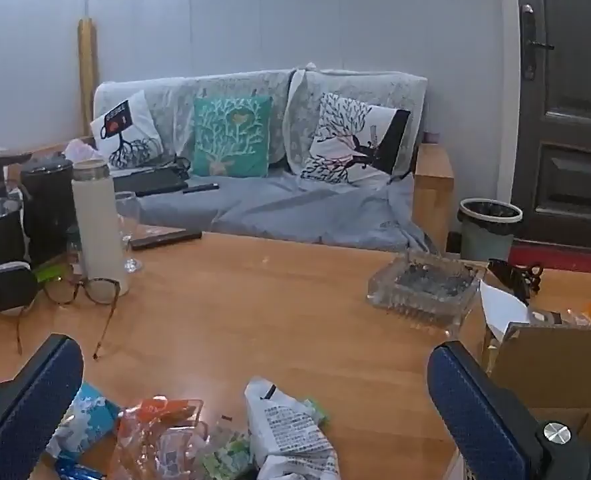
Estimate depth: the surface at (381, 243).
About 118 cm
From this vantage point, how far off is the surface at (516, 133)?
About 165 cm
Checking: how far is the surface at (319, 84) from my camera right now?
About 170 cm
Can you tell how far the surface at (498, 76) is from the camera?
About 158 cm
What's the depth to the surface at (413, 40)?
About 163 cm
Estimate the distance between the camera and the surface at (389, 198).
About 146 cm
